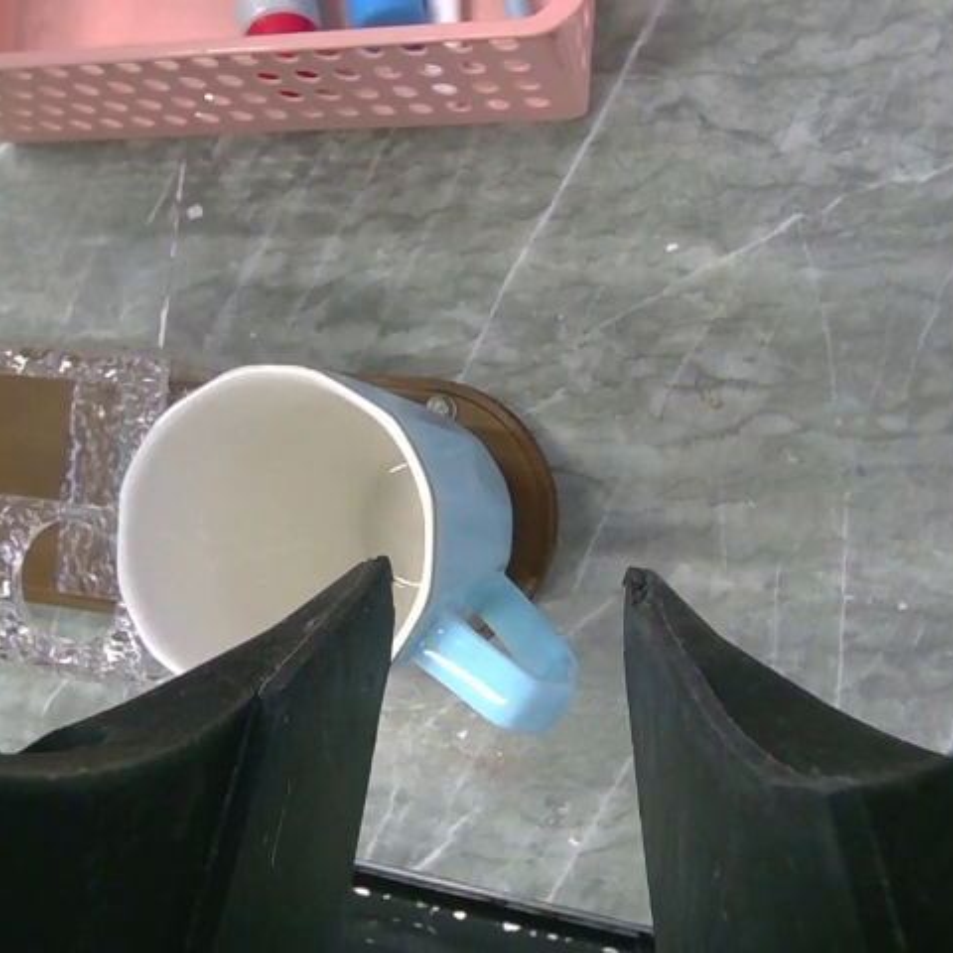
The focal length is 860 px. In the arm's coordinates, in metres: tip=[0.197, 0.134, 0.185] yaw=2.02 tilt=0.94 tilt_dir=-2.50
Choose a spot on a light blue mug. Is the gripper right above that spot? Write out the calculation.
Light blue mug: at (300, 475)
Going straight down, the gripper lands at: (643, 543)
Gap right in the image: about -0.089 m
Gap up in the image: about 0.022 m
Image right, in the arm's axes = (cos(yaw), sin(yaw)) = (cos(2.02), sin(2.02)) = (-0.434, 0.901)
Image up, in the arm's axes = (-sin(yaw), cos(yaw)) = (-0.901, -0.434)
Move = gap right * image right + gap up * image up = -0.089 * (-0.434, 0.901) + 0.022 * (-0.901, -0.434) = (0.019, -0.090) m
Goal = tip + move = (0.197, 0.134) + (0.019, -0.090) = (0.216, 0.044) m
Distance to move = sqrt(0.019^2 + (-0.090)^2) = 0.092 m
Lined up (within 0.02 m)? 0.092 >= 0.02, so no
